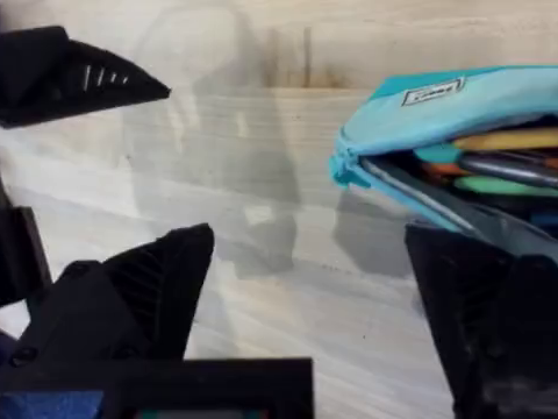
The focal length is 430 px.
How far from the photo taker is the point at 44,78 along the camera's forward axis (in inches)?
9.46

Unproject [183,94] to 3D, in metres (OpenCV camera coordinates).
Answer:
(-0.090, -0.108, 0.407)

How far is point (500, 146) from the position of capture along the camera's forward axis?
21.9 cm

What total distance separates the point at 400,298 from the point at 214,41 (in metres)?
0.268

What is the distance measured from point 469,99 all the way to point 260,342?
27.7 cm

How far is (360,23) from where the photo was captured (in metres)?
0.300

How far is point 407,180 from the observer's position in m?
0.216

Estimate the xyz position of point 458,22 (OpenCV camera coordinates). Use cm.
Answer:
(11.5, -11.9, 26.3)

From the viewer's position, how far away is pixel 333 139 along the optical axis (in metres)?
0.323

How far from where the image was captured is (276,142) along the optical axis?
353mm

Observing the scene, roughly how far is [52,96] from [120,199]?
24.3 cm

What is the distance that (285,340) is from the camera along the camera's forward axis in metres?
0.372

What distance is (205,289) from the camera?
1.376 ft

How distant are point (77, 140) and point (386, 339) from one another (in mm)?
411

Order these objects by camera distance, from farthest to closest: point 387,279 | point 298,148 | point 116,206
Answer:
point 116,206
point 298,148
point 387,279

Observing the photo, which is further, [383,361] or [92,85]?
[383,361]

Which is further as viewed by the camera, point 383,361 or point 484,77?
point 383,361
